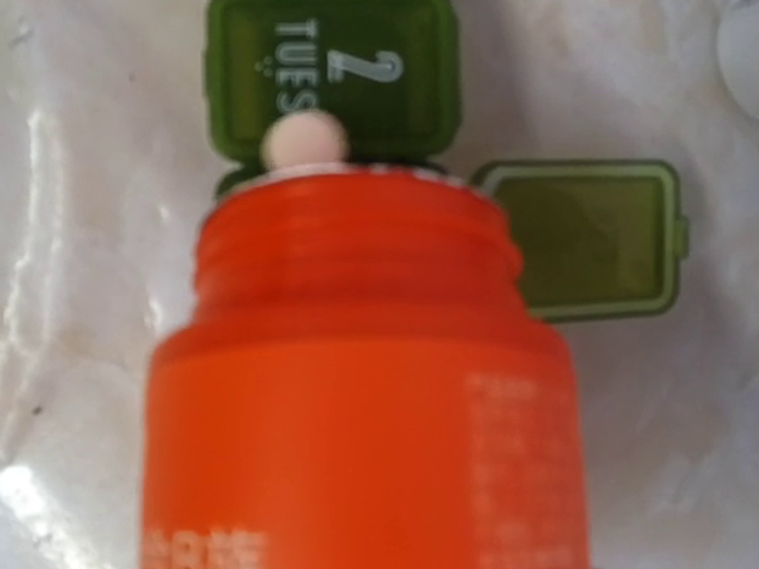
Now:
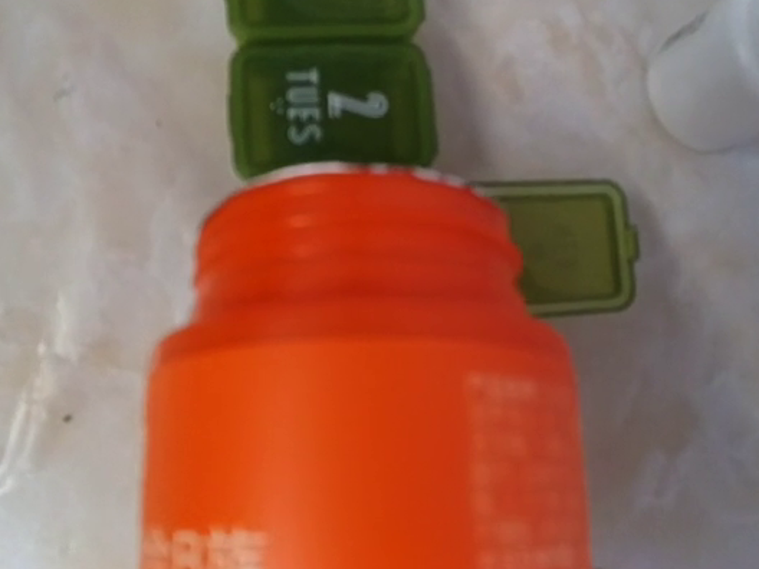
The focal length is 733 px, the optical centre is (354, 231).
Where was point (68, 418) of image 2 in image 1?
[37, 411]
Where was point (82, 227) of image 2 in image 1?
[45, 200]
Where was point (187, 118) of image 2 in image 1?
[165, 70]
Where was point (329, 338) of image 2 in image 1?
moved
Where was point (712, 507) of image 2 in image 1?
[728, 514]
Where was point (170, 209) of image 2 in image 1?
[145, 179]
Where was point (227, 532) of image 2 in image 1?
on the gripper
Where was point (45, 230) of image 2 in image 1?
[3, 203]
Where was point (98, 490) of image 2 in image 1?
[74, 485]
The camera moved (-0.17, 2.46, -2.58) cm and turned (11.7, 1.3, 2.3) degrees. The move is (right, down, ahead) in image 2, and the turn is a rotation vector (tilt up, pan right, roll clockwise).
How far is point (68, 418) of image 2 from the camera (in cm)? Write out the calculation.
Same point in image 1: (37, 411)
Lens distortion: too large to triangulate
Depth by eye ≈ 15.2 cm
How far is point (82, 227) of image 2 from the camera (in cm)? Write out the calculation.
Same point in image 1: (45, 200)
Lens distortion: too large to triangulate
Depth by eye ≈ 15.8 cm
